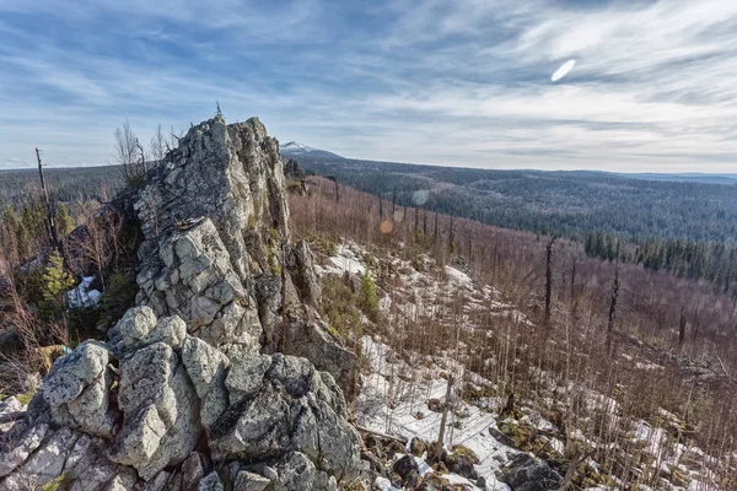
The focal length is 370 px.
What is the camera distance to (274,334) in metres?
20.7

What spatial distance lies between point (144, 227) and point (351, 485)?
1603 centimetres

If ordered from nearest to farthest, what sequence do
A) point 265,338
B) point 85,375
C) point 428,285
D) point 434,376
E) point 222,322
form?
point 85,375 < point 222,322 < point 265,338 < point 434,376 < point 428,285

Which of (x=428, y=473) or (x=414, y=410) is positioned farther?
(x=414, y=410)

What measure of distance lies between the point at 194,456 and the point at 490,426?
18556 mm

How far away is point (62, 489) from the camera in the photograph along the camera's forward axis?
31.0 feet

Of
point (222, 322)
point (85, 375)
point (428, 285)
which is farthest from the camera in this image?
point (428, 285)

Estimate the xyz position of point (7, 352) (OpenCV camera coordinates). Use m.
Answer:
(-16.75, 4.99, 17.28)

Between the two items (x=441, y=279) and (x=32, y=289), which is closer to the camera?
(x=32, y=289)

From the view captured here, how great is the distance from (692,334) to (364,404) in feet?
255

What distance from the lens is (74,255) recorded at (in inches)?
887

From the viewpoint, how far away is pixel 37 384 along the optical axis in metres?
14.2

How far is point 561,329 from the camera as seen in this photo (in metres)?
46.8

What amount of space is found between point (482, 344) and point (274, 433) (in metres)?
27.4

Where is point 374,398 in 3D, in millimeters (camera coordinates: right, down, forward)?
(357, 9885, 24047)

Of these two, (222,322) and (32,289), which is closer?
(222,322)

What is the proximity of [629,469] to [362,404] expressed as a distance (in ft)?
48.2

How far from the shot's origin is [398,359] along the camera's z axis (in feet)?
100

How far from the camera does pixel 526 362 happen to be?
3291 centimetres

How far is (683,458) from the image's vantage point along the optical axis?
2323cm

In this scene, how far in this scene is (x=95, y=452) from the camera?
32.9ft

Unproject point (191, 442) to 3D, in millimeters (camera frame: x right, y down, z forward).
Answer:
(-5315, 5904, 11141)

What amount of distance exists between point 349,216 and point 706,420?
189 feet
